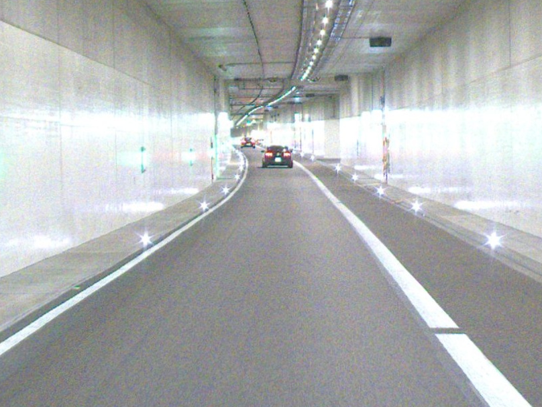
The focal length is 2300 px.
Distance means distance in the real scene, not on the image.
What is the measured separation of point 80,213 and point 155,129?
15.6 meters

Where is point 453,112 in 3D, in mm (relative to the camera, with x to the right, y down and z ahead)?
(5387, -2660, 67815)

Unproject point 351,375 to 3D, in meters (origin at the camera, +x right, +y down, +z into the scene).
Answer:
(0.55, 1.17, 15.76)

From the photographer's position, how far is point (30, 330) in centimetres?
1935

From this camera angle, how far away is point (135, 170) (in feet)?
142

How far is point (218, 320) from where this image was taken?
20.5 m

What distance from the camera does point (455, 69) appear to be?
66.1m

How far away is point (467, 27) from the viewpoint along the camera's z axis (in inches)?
2424

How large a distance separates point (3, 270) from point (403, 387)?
11121 mm

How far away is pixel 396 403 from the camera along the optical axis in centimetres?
1406

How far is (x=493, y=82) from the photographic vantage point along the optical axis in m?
52.5

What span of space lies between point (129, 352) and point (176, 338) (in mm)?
1506

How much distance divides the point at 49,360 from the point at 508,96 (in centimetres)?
3263

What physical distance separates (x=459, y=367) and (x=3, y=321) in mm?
5038

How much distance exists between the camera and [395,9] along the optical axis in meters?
57.8

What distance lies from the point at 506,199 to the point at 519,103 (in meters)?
4.07

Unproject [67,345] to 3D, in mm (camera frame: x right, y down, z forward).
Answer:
(-1597, 1102, 18022)

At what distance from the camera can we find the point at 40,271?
2774 cm
